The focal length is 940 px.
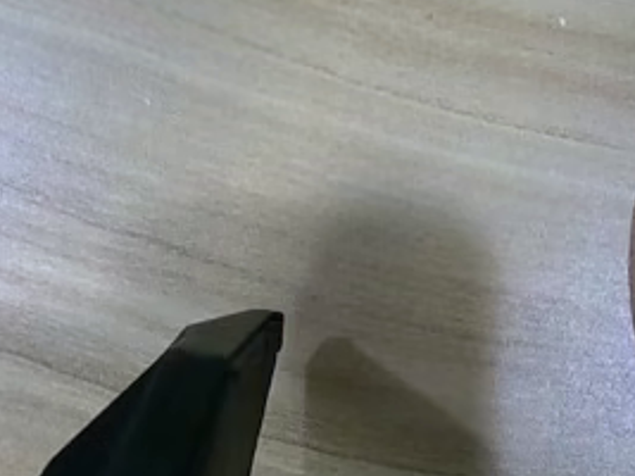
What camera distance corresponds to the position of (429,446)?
12.5 cm

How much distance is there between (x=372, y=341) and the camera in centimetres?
12.9

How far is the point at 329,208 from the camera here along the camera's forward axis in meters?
0.13

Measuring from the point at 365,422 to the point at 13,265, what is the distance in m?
0.06

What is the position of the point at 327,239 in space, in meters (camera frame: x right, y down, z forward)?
(0.001, 0.000, 0.133)

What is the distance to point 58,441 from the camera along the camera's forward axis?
0.14 meters

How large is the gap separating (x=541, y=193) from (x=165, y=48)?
58 millimetres

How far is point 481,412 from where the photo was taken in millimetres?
124

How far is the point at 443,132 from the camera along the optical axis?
0.13 m

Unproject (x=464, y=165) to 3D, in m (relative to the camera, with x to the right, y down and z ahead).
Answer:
(0.020, -0.010, 0.130)

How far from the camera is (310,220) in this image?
134 millimetres

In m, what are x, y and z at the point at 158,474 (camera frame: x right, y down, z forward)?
(-0.014, 0.021, 0.085)

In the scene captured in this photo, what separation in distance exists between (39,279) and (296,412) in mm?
42

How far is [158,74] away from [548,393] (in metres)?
0.07

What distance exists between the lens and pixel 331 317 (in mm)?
131

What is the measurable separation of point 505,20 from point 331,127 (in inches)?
1.12

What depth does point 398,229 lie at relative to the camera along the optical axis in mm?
131

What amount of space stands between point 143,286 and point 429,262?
0.04 metres
